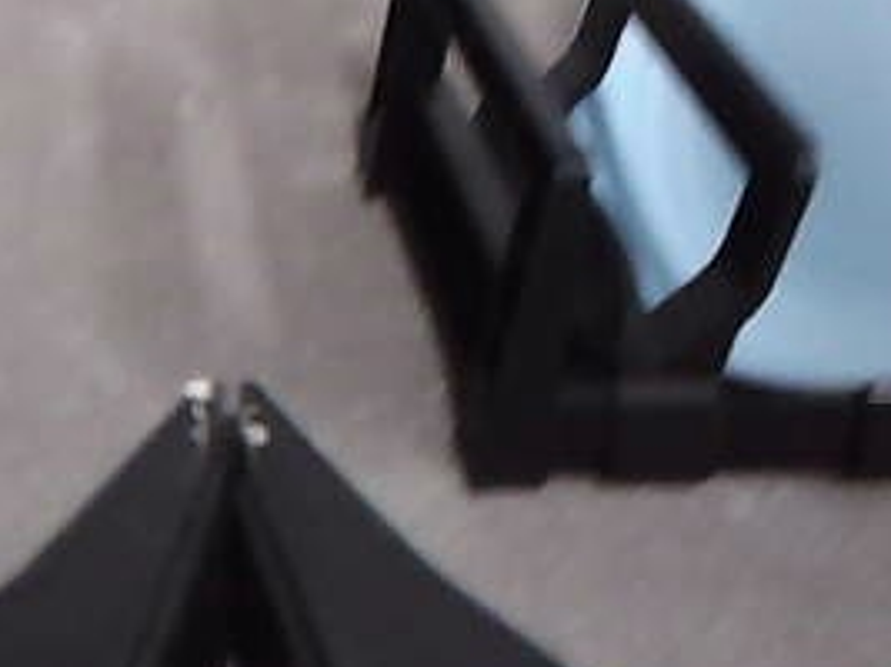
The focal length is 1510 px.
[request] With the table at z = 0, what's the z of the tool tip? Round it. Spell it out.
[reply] five inches
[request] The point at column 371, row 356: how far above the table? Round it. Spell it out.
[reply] zero inches
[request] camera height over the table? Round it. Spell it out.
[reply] nine inches
